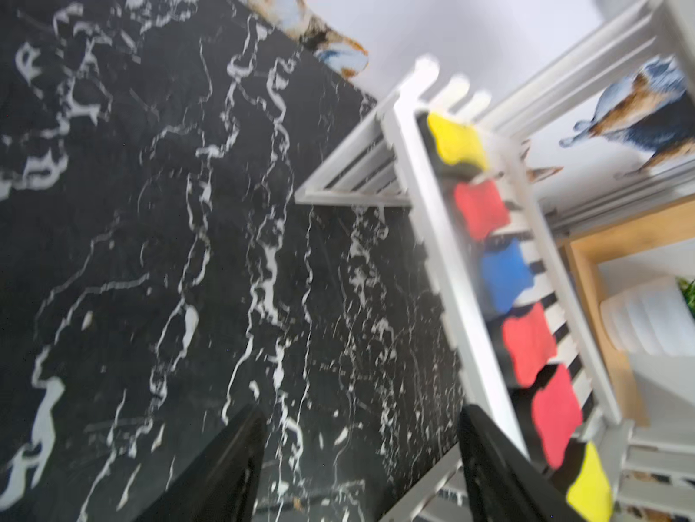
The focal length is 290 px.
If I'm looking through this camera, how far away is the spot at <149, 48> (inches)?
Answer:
10.0 inches
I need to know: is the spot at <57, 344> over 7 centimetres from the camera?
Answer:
yes
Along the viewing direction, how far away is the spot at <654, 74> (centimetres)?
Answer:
41.1 centimetres
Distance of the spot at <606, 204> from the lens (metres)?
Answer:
0.656 metres
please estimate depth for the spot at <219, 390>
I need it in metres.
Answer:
0.210 metres
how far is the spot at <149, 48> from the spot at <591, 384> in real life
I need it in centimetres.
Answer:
48.3 centimetres
